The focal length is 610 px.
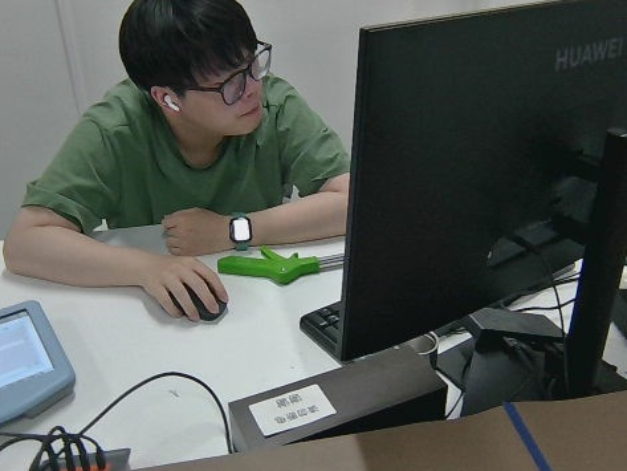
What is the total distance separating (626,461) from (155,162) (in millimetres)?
862

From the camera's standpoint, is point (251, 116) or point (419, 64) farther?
point (251, 116)

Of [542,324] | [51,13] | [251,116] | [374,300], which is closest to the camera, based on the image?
[374,300]

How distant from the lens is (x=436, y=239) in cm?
58.0

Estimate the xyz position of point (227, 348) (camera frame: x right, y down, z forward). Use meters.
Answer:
(-0.118, 0.154, 0.833)

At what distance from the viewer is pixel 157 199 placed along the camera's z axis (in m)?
1.134

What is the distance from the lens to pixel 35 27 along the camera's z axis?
2.061m

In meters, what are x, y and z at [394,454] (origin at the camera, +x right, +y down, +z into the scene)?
(0.071, 0.192, 0.532)

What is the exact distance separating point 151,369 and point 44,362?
131mm

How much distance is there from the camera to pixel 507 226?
63.0 cm

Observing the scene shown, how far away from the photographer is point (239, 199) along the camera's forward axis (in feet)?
3.799

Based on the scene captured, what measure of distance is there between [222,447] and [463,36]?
0.489 metres

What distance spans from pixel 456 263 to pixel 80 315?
1.897ft

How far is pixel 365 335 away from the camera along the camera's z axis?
591 mm

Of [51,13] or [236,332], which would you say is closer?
[236,332]

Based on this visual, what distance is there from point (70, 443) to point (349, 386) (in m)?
0.289

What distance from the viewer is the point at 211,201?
1.160m

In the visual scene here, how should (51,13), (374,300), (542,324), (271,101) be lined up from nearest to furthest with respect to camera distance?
1. (374,300)
2. (542,324)
3. (271,101)
4. (51,13)

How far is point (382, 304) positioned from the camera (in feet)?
1.912

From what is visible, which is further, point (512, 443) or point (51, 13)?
point (51, 13)

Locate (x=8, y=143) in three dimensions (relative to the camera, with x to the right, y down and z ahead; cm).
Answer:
(-109.5, -32.8, 220.5)

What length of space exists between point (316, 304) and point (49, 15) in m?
1.661

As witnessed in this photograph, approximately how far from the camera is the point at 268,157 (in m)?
1.136
